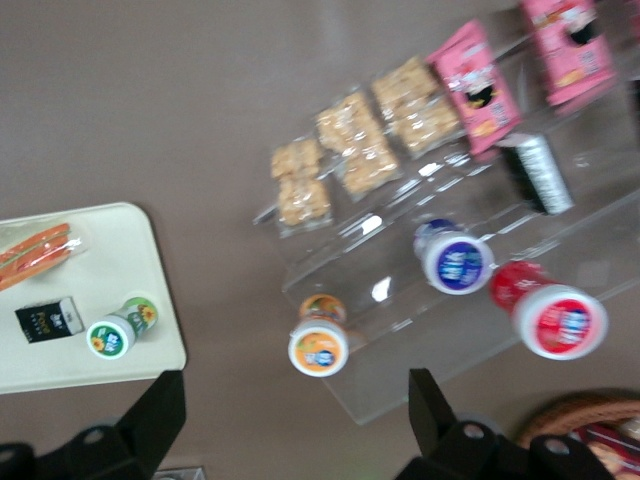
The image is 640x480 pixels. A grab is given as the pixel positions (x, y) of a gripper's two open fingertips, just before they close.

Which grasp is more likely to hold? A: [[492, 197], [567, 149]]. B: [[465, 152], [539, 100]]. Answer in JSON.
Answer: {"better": "A", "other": "slips"}

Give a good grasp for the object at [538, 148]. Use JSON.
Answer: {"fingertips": [[491, 182], [567, 160]]}

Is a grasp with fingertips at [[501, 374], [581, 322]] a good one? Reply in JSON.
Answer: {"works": false, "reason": "finger_hits_object"}

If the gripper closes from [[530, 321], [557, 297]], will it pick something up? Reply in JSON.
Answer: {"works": false, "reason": "too_narrow"}

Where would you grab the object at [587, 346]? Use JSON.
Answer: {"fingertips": [[507, 342], [582, 275]]}

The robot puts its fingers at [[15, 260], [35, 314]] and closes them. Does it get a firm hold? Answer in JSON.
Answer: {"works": false, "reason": "finger_hits_object"}

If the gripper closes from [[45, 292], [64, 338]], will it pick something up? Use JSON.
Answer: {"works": true}

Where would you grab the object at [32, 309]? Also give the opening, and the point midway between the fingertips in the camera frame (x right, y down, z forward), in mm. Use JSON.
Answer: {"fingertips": [[41, 290], [59, 341]], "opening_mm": 83, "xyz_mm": [-405, 112, 564]}

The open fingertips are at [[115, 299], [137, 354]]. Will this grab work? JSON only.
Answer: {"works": true}

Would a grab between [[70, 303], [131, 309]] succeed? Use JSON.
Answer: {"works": false, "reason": "slips"}

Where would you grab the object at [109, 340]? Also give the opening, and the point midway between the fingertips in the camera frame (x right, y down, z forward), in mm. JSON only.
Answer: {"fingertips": [[101, 308], [140, 349]], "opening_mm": 74, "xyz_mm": [-269, 117, 506]}

